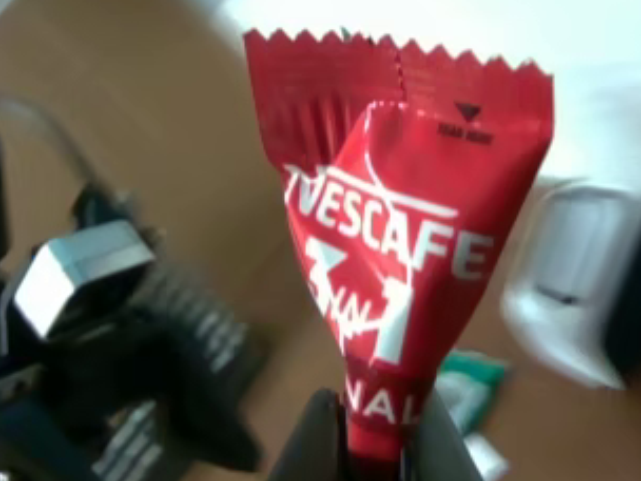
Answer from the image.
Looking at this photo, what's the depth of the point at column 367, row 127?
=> 8.2 cm
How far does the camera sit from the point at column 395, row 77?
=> 8.3 cm
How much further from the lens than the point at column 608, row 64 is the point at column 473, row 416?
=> 7.7 cm
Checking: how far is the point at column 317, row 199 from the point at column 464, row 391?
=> 50.8 cm
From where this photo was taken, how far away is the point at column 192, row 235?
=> 122.3 cm
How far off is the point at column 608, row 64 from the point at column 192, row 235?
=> 87.1 cm
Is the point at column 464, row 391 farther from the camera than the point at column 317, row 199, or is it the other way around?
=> the point at column 464, row 391
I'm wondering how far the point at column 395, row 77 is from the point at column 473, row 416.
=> 50.9 cm
